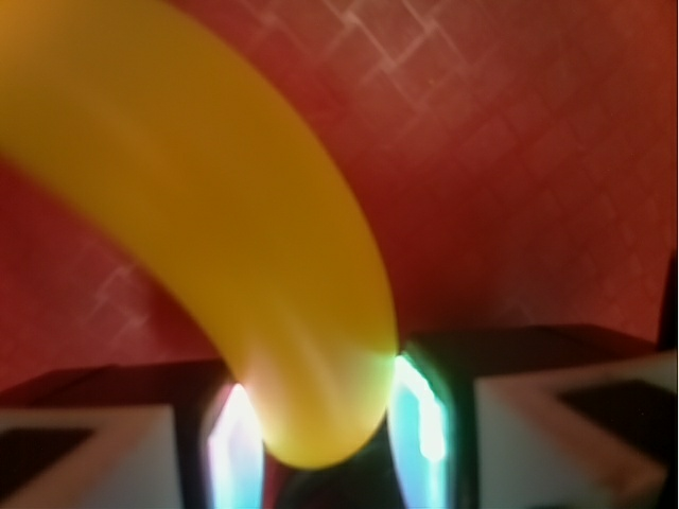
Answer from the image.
Input: What's the depth to point [65, 325]? (Unit: centimetres)
Output: 8.0 cm
